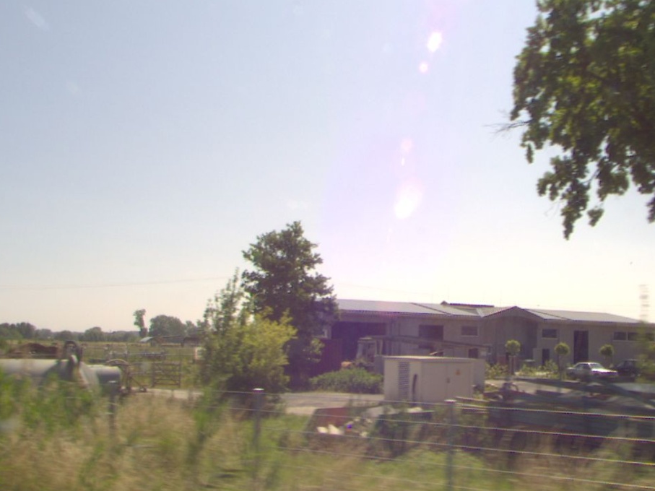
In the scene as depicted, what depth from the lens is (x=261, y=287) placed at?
38.9 meters

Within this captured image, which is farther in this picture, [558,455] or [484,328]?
[484,328]

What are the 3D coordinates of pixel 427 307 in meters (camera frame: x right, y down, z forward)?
(10.76, 6.43, 75.05)

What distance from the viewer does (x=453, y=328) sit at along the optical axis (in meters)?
70.3

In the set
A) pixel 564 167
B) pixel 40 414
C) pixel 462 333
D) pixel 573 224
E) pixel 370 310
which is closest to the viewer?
pixel 40 414

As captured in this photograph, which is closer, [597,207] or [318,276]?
[597,207]

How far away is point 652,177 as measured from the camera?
24924 millimetres

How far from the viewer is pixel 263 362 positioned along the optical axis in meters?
22.9

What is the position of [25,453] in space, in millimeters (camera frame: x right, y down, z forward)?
(-2559, 1706, 6042)

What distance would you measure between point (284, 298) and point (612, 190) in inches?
774

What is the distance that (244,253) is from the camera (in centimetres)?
4141

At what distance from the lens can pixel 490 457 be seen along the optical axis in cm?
1420

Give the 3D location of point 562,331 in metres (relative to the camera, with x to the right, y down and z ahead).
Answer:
(25.60, 8.92, 75.43)

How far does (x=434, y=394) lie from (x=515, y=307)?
160ft

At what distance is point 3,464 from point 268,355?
1740cm

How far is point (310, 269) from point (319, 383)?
6.99 m

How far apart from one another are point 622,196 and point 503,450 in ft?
54.3

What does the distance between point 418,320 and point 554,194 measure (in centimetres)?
4462

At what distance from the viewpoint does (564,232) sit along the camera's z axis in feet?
86.8

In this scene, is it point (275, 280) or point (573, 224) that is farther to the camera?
point (275, 280)

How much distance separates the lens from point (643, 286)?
9.67 meters

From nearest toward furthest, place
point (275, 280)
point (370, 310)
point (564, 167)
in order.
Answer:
point (564, 167)
point (275, 280)
point (370, 310)

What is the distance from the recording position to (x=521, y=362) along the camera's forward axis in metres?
61.1
